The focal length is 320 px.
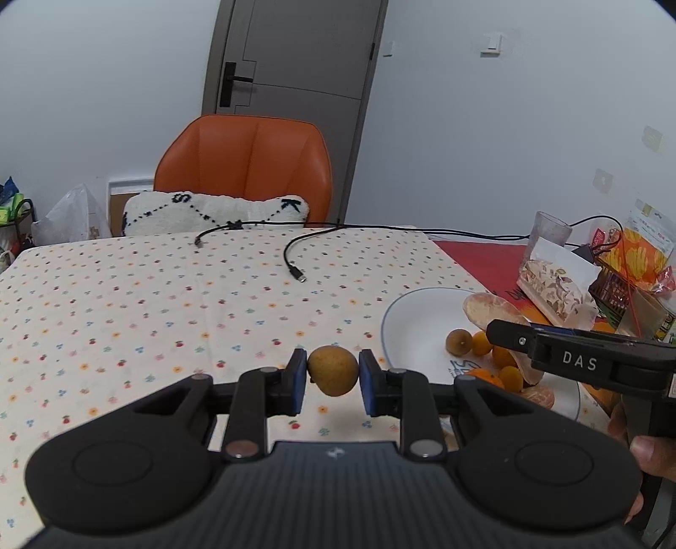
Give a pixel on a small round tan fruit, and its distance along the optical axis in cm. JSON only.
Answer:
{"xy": [333, 370], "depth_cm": 14.4}

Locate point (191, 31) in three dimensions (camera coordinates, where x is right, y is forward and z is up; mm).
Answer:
(-689, 1023, 1204)

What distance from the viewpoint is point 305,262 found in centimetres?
41.5

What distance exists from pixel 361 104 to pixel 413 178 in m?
0.639

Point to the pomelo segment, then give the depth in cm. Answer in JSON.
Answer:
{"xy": [492, 313], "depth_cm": 22.1}

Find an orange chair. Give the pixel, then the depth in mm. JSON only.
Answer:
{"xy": [249, 165], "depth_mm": 792}

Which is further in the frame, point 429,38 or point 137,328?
point 429,38

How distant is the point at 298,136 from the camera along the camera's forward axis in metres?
0.763

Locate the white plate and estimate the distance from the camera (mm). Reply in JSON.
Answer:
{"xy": [416, 325], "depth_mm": 300}

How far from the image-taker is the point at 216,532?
35 millimetres

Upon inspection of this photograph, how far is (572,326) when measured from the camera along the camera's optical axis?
36.1 cm

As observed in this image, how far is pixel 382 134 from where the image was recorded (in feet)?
4.854

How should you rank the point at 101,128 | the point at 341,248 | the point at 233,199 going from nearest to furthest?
the point at 341,248
the point at 233,199
the point at 101,128

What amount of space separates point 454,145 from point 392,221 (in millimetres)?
512

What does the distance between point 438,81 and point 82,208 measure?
65.48 inches

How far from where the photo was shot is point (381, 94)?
56.51 inches

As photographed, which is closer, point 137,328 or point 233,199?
point 137,328

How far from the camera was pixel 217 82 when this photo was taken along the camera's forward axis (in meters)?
1.224

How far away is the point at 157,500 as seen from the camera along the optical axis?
0.039m

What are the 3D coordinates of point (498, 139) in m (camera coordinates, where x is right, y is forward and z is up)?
(0.547, 0.874, 0.480)

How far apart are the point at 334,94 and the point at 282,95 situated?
287 mm
